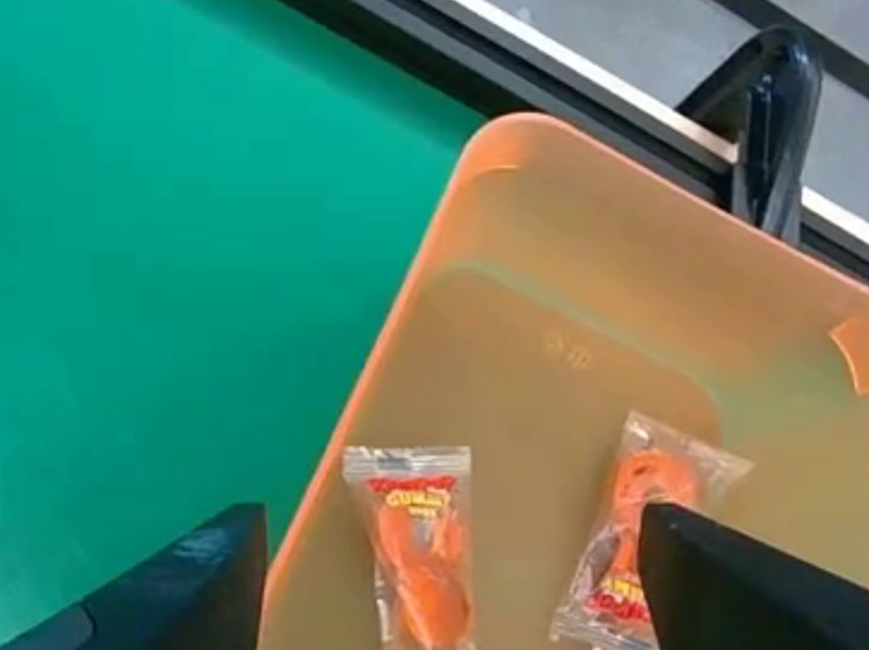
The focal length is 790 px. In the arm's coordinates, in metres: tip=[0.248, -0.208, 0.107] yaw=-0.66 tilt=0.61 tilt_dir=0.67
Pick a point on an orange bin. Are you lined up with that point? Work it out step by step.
Orange bin: at (603, 301)
Spot straight below the gripper: (376, 574)
Gap right in the picture: about 0.067 m
Gap up in the picture: about 0.081 m
Picture right, in the arm's axes = (cos(yaw), sin(yaw)) = (cos(-0.66), sin(-0.66)) = (0.790, -0.613)
Picture up, in the arm's axes = (-sin(yaw), cos(yaw)) = (0.613, 0.790)
Move = gap right * picture right + gap up * picture up = 0.067 * (0.790, -0.613) + 0.081 * (0.613, 0.790) = (0.103, 0.023) m
New position = tip + move = (0.248, -0.208) + (0.103, 0.023) = (0.351, -0.185) m
Length of the move = sqrt(0.103^2 + 0.023^2) = 0.106 m
Lined up (within 0.02 m)? 0.106 >= 0.02, so no
